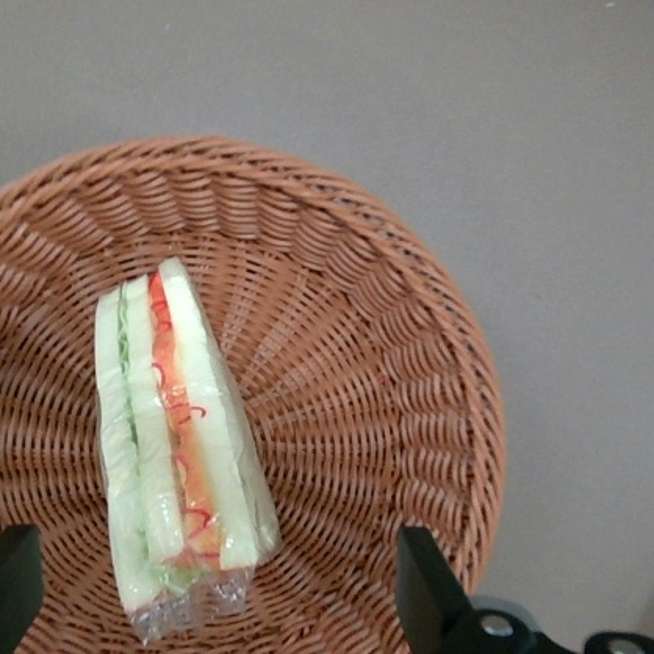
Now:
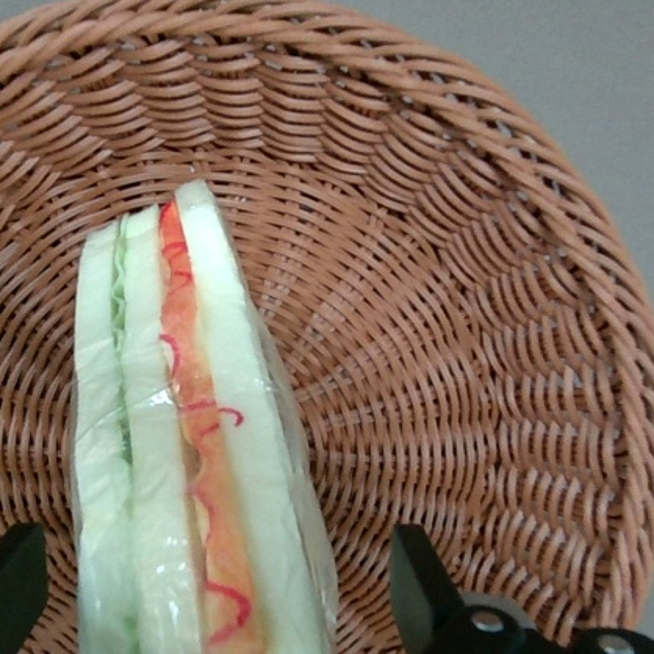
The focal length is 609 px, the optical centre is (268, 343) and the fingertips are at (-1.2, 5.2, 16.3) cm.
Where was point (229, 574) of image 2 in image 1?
[198, 501]
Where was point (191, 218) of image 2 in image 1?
[170, 284]
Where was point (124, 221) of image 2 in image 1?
[124, 287]
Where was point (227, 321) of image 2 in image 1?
[195, 353]
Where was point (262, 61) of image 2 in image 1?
[213, 180]
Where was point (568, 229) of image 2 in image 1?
[417, 282]
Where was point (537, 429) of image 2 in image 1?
[423, 419]
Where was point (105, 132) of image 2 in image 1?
[109, 226]
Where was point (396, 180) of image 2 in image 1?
[311, 250]
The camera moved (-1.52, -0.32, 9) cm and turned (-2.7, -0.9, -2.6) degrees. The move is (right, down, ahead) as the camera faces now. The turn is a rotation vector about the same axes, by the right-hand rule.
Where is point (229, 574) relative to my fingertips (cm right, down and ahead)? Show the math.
Match in image 1: (198, 501)
Lens distortion: small
Without the rotation = (198, 501) rotated by (2.7, 0.9, 2.6) degrees = (202, 467)
Shift in y = 467 − 574 = -107 px
Pixels from centre = 467 − 343 = 124 px
Depth = (focal length × move down − pixels from centre × move ahead) / shift = (609 × (-0.32) − 124 × 9) / (-107) = (-194.88 − 1116) / (-107) = -1310.88 / (-107) = 12.3 cm
Right of the camera = (x − centre x) × depth / focal length = (229 − 268) × 12.3 / 609 = -0.8 cm
Down from the camera = (y − centre y) × depth / focal length = (574 − 343) × 12.3 / 609 = 4.7 cm
From the fingertips = (right, down, depth) − fingertips = (-0.8, 4.7, 12.3) − (-1.2, 5.2, 16.3) = (0.4, -0.5, -4.0) cm
Is that point where the fingertips would close? maybe
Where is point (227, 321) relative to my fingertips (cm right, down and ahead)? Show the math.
Match in image 1: (195, 353)
Lens distortion: small
Without the rotation = (195, 353) rotated by (2.7, 0.9, 2.6) degrees = (205, 321)
Shift in x = 205 − 227 = -22 px
Pixels from centre = 205 − 268 = -63 px
Depth = (focal length × move right − pixels from centre × move ahead) / shift = (609 × (-1.52) − (-63) × 9) / (-22) = (-925.68 − (-567)) / (-22) = -358.68 / (-22) = 16.3 cm
Right of the camera = (x − centre x) × depth / focal length = (227 − 268) × 16.3 / 609 = -1.1 cm
Down from the camera = (y − centre y) × depth / focal length = (321 − 343) × 16.3 / 609 = -0.6 cm
From the fingertips = (right, down, depth) − fingertips = (-1.1, -0.6, 16.3) − (-1.2, 5.2, 16.3) = (0.1, -5.8, 0.0) cm
Is that point where the fingertips would close? no
